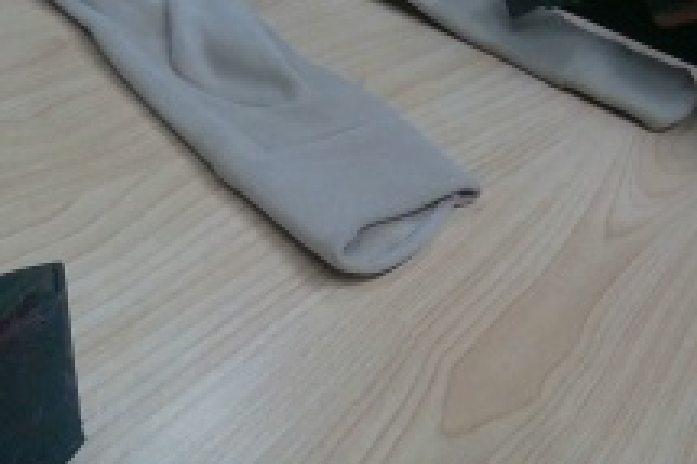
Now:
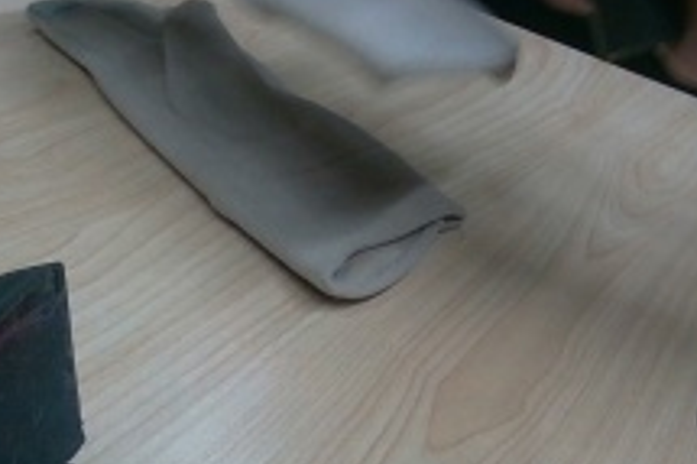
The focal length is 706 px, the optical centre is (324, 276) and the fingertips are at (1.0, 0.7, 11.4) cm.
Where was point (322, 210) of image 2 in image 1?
[332, 181]
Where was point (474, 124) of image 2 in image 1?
[490, 96]
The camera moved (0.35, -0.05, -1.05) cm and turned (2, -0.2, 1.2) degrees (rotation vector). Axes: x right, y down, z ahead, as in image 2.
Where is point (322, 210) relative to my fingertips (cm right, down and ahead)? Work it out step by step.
In image 1: (332, 181)
Lens distortion: small, but the parallax is too slight for a reliable depth
Depth ≈ 26.2 cm
Right of the camera = (x − centre x) × depth ÷ focal length = (322 − 324) × 26.2 ÷ 706 = -0.1 cm
Down from the camera = (y − centre y) × depth ÷ focal length = (210 − 276) × 26.2 ÷ 706 = -2.4 cm
Offset = (right, down, depth) − fingertips = (-0.1, -2.4, 26.2) − (1.0, 0.7, 11.4) = (-1.1, -3.1, 14.8) cm
Is that point where the fingertips would close? no
